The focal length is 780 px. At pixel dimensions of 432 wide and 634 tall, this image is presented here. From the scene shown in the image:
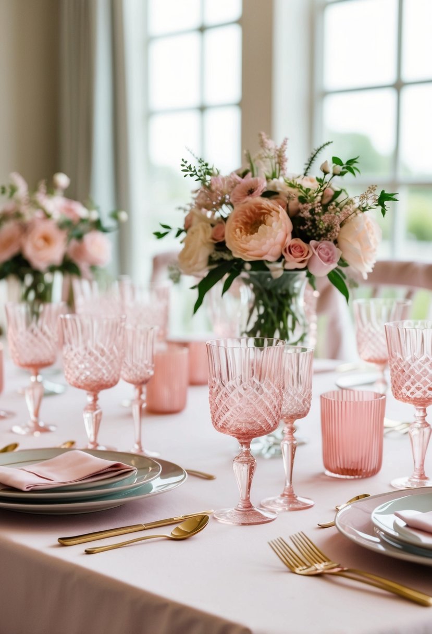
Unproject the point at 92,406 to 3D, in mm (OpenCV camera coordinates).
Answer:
(-192, 140, 1208)

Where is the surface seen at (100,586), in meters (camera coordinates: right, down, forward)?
(-0.11, 0.26, 0.75)

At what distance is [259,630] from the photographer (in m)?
0.64

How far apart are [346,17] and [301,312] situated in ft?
8.15

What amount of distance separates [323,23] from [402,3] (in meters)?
0.44

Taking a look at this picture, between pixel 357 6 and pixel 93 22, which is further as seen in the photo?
pixel 93 22

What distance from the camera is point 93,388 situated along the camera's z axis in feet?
4.00

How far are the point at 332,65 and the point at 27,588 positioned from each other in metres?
3.13

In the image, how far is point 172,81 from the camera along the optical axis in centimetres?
421

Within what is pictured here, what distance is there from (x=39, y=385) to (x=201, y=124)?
287 cm

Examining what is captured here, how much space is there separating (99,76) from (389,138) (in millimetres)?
1606

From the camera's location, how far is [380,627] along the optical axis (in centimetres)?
64

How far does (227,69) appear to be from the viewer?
3.89 m

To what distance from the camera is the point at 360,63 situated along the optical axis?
11.2ft

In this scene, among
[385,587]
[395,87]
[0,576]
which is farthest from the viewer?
[395,87]

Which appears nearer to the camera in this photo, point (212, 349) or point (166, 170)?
point (212, 349)

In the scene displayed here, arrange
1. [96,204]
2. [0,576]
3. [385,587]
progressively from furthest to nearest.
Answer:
[96,204], [0,576], [385,587]

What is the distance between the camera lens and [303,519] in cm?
92

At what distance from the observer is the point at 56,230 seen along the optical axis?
2.14 m

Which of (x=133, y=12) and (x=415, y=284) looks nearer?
(x=415, y=284)

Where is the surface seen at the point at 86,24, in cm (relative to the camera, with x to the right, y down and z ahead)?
(-68, -154, 409)

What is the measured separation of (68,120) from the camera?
172 inches

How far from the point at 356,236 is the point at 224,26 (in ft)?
9.51
